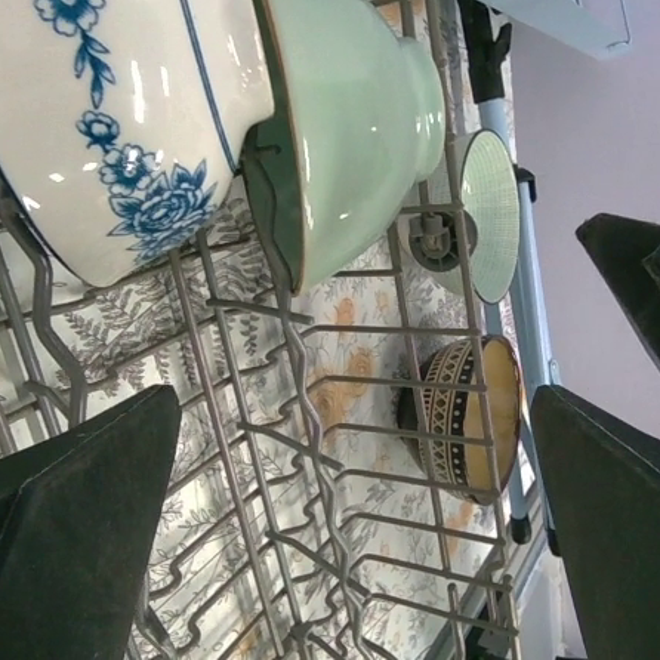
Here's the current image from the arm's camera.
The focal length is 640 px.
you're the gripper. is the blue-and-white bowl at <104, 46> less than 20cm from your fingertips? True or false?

true

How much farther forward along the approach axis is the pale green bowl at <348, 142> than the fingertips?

7.7cm

